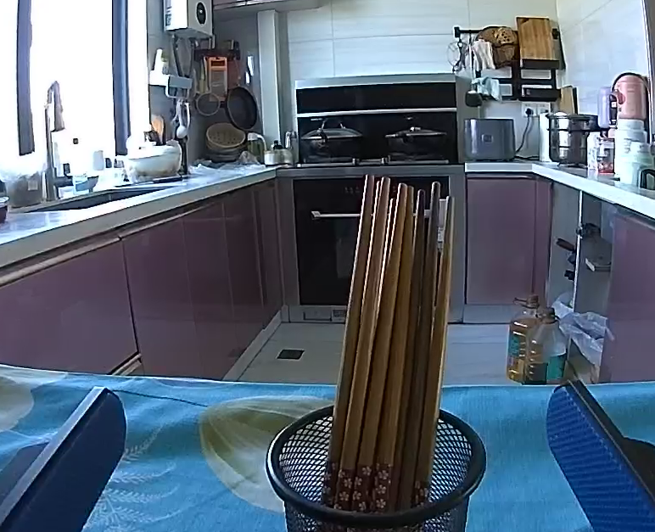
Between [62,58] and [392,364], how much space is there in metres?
2.215

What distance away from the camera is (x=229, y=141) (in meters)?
2.892

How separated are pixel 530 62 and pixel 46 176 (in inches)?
100.14

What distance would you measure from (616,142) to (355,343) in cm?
182.2

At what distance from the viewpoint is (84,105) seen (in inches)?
82.46

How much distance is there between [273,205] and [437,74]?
3.992ft

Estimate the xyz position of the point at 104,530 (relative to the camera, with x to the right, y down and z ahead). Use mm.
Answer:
(-138, 165, 272)

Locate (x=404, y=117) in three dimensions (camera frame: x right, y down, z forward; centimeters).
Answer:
(41.4, -79.8, 270.7)

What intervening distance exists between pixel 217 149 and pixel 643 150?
223.3 centimetres

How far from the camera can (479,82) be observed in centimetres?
274.4

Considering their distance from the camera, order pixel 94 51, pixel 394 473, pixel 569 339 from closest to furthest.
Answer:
pixel 394 473
pixel 569 339
pixel 94 51

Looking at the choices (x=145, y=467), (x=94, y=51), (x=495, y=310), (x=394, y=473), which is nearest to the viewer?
(x=394, y=473)

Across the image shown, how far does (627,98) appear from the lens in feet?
5.159

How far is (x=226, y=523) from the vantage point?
0.288 metres

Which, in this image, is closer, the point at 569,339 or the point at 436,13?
the point at 569,339

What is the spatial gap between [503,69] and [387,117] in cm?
75.9

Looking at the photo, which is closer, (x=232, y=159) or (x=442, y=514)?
(x=442, y=514)

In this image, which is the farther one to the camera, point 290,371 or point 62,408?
point 290,371

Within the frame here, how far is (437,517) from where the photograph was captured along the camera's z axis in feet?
0.549

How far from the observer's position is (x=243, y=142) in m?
2.913

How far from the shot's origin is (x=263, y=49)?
9.548ft

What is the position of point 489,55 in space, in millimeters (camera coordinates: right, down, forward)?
(918, -1188, 2684)

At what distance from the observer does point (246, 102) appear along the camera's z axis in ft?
9.797
